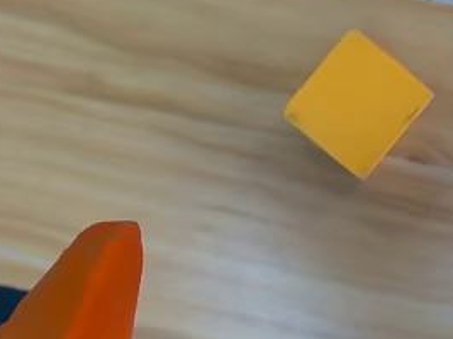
**Question:** For a two-finger grasp, how wide is the yellow cube @ [355, 104]?
(a) 13.2 cm (b) 3.8 cm (c) 8.8 cm (d) 5.8 cm
**Answer:** (b)

**Question:** What's the distance from my viewpoint to the yellow cube @ [355, 104]?
(a) 23.6 cm (b) 15.9 cm
**Answer:** (a)

